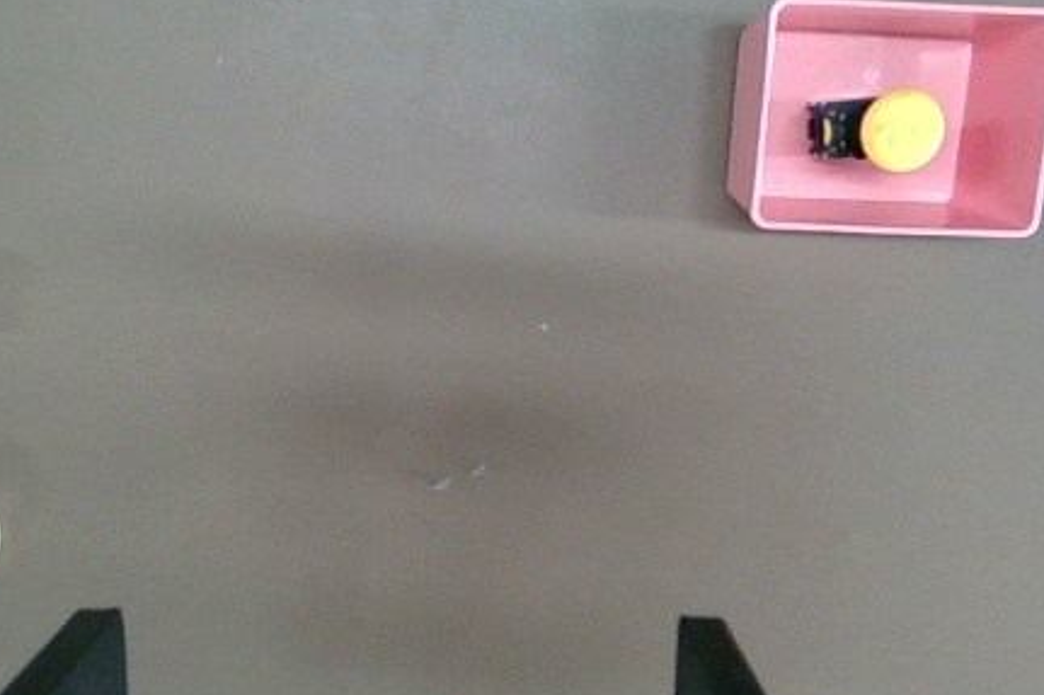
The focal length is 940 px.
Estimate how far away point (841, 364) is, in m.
0.545
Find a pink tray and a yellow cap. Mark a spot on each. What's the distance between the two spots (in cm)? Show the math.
Pink tray: pixel (984, 59), depth ≈ 49.9 cm
Yellow cap: pixel (904, 124), depth ≈ 43.5 cm
Offset across the image ≈ 8.7 cm
Depth offset = 49.9 − 43.5 = 6.4 cm
Total distance = √(offset across the image² + depth offset²) = √(8.7² + 6.4²) = 10.8 cm
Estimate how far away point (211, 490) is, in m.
0.553
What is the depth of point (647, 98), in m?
0.511
